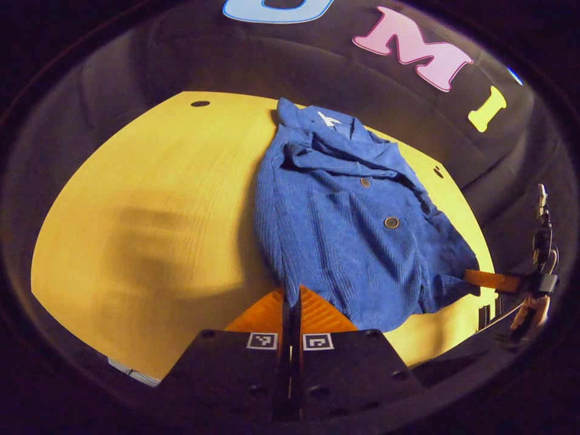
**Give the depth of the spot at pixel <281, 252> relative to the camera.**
approx. 15.8 cm

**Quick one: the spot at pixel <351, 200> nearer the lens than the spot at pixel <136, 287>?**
nope

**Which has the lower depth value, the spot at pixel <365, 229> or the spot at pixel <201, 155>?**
the spot at pixel <365, 229>

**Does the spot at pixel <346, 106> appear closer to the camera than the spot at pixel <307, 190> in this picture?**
nope

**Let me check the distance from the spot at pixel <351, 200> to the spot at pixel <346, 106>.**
approx. 41.2 cm

